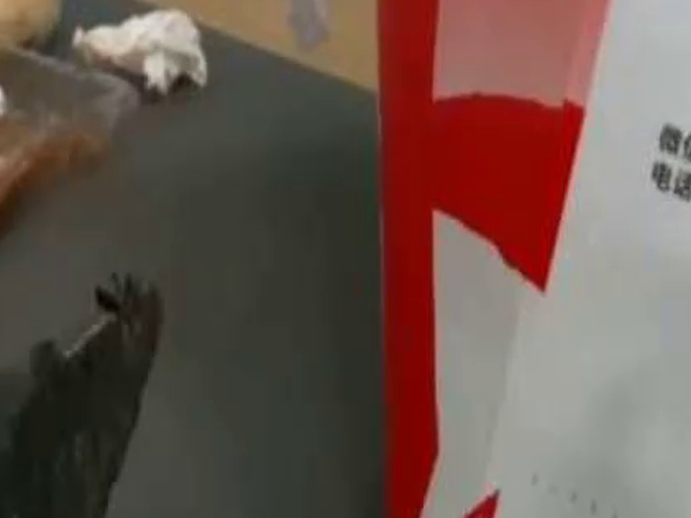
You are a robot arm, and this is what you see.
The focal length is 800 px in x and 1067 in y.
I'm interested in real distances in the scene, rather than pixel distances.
pixel [432, 359] to pixel [201, 151] straight line: 32 centimeters.
range to pixel [432, 359]: 21 centimeters.
pixel [319, 389] depth value: 36 centimeters.
pixel [573, 290] / pixel [645, 84] distance: 4 centimeters.
depth to pixel [645, 84]: 16 centimeters.
pixel [201, 151] depth from viewpoint: 50 centimeters.
pixel [457, 282] depth estimate: 20 centimeters.
